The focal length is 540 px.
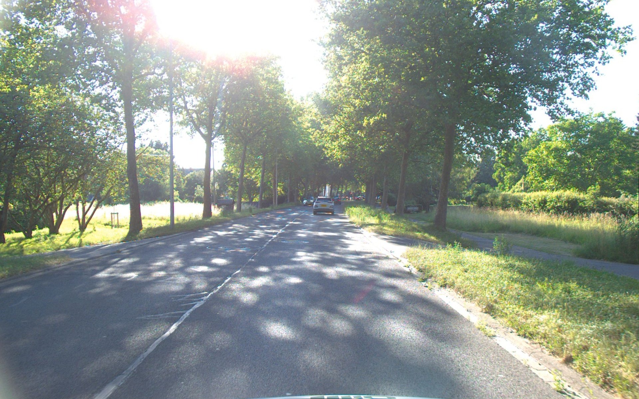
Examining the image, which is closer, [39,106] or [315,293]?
[315,293]

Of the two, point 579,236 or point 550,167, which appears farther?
point 550,167

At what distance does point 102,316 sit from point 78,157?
72.0 feet

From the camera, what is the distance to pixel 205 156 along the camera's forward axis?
3691 cm

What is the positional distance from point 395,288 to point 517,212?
134 feet

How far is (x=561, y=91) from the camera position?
79.4ft

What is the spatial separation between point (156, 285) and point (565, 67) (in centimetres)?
2198

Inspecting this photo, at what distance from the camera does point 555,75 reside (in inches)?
1055

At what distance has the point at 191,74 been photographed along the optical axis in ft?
102

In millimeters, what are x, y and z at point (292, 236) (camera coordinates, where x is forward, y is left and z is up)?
(20821, 1244, -1489)

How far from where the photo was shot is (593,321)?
5953mm

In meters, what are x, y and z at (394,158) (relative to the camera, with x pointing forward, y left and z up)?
(52.07, -6.76, 3.49)

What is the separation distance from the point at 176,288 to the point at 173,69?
1626 centimetres

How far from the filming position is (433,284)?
373 inches

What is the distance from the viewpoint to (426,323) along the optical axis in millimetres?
6732

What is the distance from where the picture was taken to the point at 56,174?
32901 millimetres

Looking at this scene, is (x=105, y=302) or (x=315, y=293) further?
(x=315, y=293)

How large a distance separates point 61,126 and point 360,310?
23.2m

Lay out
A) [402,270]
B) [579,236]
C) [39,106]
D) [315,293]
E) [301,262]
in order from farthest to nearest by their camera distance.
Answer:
[579,236] > [39,106] > [301,262] > [402,270] > [315,293]

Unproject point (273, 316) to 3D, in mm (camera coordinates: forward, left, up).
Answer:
(7105, 677, -1511)

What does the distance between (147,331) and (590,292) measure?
241 inches

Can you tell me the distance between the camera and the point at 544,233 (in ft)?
119

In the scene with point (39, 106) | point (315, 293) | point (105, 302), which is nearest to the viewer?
point (105, 302)
